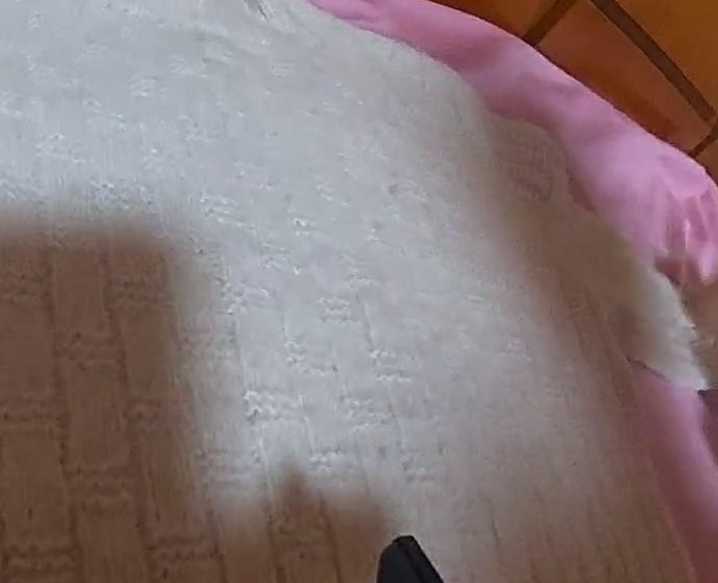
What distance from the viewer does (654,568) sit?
26.6 centimetres

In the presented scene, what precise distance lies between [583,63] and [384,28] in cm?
27.3

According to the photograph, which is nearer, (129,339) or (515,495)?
(129,339)

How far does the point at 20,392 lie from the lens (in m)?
0.132

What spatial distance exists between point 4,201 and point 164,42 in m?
0.115

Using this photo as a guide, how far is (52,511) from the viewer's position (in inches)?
4.76

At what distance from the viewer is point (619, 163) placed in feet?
1.939

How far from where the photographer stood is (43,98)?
19.0 centimetres

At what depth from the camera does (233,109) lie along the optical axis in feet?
0.792

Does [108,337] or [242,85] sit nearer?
[108,337]

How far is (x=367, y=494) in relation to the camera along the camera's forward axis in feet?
0.591

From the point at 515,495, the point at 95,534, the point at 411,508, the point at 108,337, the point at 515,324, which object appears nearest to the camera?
the point at 95,534

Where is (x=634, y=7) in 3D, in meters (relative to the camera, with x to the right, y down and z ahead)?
(0.291, -0.281, 0.548)

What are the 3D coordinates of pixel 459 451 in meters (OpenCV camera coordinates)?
(0.037, 0.054, 0.216)

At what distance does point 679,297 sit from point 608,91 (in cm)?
24.0

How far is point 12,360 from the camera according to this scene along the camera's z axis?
0.445ft

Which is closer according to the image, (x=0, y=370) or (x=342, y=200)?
(x=0, y=370)

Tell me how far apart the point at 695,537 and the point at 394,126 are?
316mm

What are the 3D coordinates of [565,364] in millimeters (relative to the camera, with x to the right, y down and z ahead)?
(104, 33, 303)

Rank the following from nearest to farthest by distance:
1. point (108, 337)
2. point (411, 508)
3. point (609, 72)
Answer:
point (108, 337) < point (411, 508) < point (609, 72)

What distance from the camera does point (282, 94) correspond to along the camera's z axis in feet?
0.865

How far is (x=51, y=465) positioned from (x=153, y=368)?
40mm
